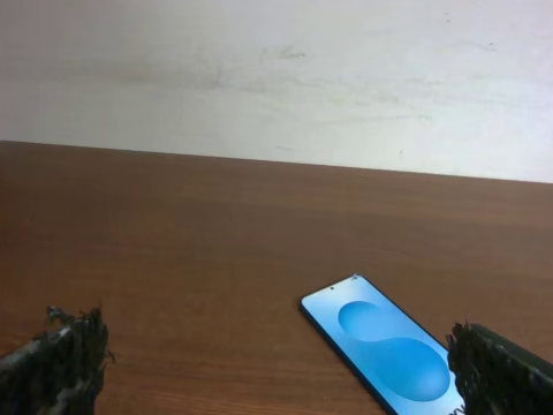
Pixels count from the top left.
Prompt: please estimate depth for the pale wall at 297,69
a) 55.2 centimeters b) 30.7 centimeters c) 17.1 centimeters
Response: a

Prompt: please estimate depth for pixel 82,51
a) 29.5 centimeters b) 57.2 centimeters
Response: b

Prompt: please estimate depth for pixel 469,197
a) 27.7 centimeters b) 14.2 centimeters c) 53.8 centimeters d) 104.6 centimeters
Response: c

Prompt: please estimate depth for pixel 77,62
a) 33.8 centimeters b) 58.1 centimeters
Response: b

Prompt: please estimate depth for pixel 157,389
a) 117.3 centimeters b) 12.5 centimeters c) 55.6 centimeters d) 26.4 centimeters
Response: d

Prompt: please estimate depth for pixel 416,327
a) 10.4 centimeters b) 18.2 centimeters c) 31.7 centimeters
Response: c

